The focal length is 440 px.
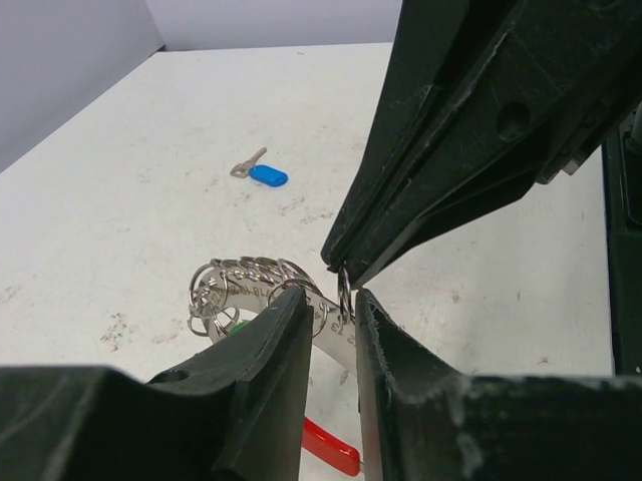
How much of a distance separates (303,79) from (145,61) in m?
0.352

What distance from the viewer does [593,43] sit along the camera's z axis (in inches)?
3.31

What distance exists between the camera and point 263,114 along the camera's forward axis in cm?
55.7

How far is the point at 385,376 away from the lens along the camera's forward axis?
0.073 meters

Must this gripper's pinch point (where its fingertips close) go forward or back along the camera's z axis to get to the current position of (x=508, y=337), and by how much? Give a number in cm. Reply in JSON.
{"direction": "forward", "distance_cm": 12.6}

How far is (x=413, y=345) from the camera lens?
0.301 ft

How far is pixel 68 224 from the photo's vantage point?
0.476 metres

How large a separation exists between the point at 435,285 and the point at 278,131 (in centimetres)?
29.0

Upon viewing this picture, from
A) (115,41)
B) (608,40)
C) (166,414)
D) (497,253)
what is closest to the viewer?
(166,414)

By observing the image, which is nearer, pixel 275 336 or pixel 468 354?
pixel 275 336

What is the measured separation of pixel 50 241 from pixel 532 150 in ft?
1.575

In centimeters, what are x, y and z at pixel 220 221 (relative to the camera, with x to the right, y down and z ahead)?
(-9.6, -1.8, 42.3)

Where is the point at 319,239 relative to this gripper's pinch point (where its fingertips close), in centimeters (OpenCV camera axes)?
(-0.4, -1.9, 22.7)

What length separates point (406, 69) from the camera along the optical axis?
118 millimetres

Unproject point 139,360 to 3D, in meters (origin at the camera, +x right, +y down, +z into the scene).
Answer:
(-0.135, 0.090, 0.329)

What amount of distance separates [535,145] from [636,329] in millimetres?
205

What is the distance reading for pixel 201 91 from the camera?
646 millimetres

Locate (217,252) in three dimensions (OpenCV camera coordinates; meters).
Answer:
(-0.092, 0.010, 0.395)

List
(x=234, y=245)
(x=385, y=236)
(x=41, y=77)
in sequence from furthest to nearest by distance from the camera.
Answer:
(x=41, y=77), (x=234, y=245), (x=385, y=236)

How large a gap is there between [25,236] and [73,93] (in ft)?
1.095

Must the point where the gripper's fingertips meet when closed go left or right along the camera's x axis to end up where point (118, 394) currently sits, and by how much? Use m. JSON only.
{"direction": "left", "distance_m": 0.019}

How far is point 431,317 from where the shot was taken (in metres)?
0.298

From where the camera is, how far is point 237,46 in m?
0.793

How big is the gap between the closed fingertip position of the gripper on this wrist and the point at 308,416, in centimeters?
15.1

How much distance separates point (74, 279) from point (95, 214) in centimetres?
9.3

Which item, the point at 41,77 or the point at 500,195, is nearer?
the point at 500,195

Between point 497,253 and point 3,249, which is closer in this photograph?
point 497,253
